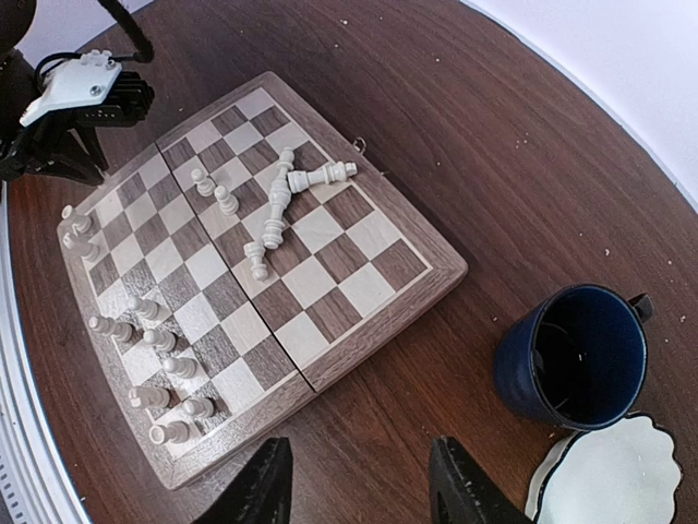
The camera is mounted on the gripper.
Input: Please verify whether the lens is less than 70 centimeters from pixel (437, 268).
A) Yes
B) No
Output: A
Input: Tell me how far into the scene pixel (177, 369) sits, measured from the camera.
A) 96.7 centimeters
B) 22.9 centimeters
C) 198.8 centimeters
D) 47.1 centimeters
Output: B
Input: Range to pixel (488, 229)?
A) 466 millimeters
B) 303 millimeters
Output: B
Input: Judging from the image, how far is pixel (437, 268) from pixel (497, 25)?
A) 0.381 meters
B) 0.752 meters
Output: A
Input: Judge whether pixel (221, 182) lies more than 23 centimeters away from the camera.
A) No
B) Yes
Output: B
